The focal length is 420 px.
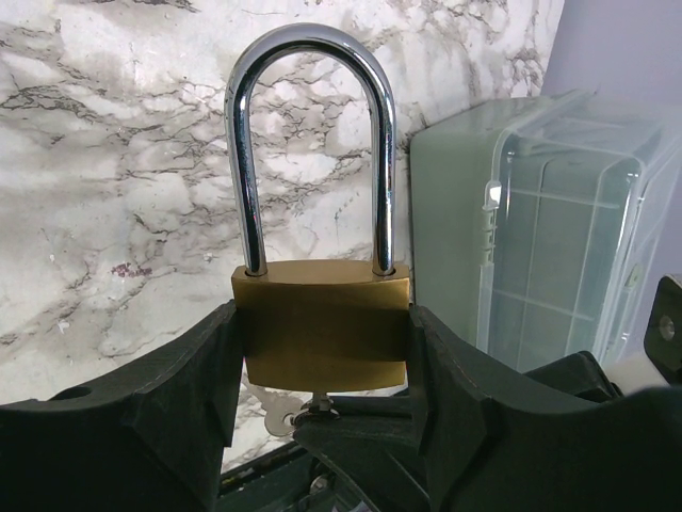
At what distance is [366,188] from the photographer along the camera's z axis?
41.7cm

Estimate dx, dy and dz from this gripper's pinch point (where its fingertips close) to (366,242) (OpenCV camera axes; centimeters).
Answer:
(2.9, -3.8, 29.3)

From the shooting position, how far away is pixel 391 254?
13.1 cm

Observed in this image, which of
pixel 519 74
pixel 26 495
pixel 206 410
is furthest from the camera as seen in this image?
pixel 519 74

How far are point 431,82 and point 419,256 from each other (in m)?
0.19

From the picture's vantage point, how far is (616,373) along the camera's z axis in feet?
0.56

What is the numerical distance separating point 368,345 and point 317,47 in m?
0.09

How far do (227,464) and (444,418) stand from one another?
358mm

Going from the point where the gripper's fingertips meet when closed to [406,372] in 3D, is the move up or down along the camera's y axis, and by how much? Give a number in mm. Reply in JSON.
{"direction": "down", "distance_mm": 21}

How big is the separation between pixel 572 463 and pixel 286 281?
9.7 cm

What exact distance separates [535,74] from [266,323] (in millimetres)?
630

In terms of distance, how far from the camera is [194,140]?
0.918 ft

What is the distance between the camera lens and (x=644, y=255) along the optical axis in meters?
0.41

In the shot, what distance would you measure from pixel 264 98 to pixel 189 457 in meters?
0.27

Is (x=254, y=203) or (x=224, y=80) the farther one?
(x=224, y=80)

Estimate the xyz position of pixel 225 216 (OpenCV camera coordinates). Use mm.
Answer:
(-90, -34, 314)

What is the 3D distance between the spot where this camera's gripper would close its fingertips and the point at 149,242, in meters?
0.18

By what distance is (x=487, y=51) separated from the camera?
0.50 meters

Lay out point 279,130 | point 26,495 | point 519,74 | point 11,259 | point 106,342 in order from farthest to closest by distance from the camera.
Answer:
point 519,74, point 279,130, point 106,342, point 11,259, point 26,495

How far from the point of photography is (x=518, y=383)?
0.08 metres

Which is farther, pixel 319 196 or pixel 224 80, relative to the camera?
pixel 319 196

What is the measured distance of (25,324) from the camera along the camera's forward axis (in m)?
0.24

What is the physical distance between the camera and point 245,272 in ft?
0.45

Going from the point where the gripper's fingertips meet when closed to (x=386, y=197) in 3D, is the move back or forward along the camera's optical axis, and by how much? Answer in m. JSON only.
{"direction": "back", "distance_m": 0.030}

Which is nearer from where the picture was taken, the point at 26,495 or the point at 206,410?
the point at 26,495

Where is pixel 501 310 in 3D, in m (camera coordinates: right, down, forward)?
(0.163, 0.052, 0.433)

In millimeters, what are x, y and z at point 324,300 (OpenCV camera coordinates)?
(-6, 12, 133)
